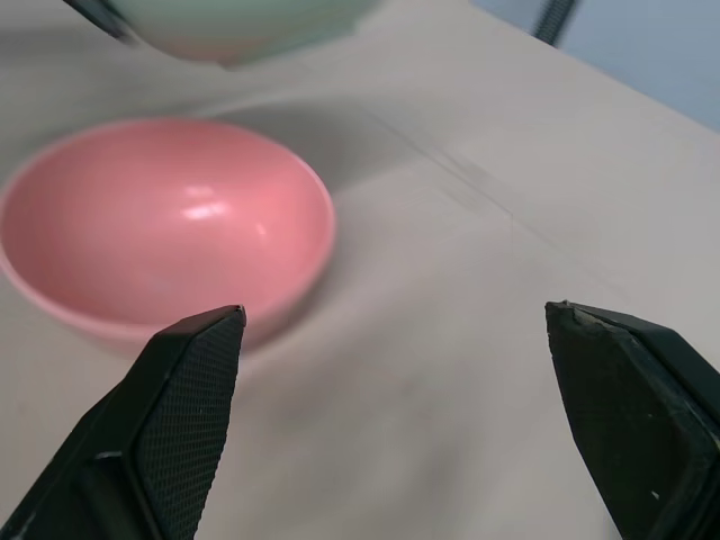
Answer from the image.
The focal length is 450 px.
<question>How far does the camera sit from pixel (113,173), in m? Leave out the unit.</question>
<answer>0.222</answer>
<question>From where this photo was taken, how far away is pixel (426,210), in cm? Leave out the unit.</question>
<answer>32.0</answer>
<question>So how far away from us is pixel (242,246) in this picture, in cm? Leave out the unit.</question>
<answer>25.3</answer>
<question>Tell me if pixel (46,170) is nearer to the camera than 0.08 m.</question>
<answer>no</answer>
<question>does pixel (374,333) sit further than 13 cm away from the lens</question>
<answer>yes</answer>
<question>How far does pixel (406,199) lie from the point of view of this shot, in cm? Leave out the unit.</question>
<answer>32.2</answer>
